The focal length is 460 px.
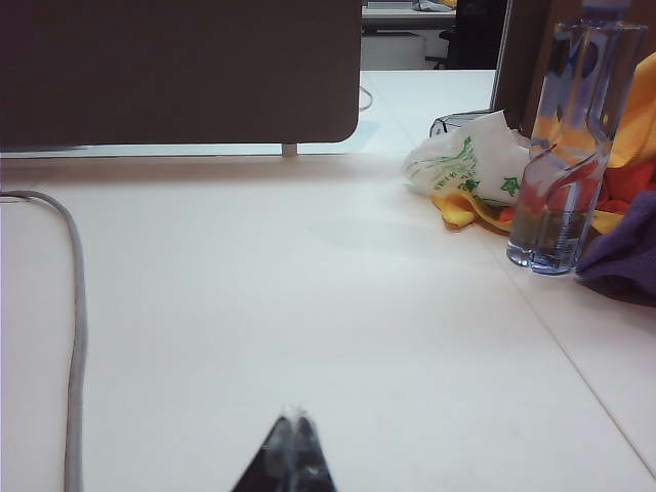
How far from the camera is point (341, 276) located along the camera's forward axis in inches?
16.68

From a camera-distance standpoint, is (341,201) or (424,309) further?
(341,201)

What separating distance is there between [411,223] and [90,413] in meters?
0.353

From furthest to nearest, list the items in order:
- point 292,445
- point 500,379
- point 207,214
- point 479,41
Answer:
point 479,41, point 207,214, point 500,379, point 292,445

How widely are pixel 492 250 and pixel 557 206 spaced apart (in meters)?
0.083

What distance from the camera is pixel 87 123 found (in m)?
0.645

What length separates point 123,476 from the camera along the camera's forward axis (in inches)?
9.86

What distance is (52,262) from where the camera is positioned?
43.5cm

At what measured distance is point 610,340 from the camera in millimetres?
352

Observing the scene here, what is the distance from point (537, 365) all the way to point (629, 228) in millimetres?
144

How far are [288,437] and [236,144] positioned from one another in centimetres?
49.6

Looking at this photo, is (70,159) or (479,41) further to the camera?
(479,41)

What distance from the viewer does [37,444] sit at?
0.875 feet

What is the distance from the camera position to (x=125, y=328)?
0.356m

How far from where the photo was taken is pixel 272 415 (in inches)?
11.30

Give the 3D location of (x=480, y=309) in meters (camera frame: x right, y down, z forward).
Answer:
(0.120, 0.053, 0.384)

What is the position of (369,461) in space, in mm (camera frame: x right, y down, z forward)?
(20, 121, 260)
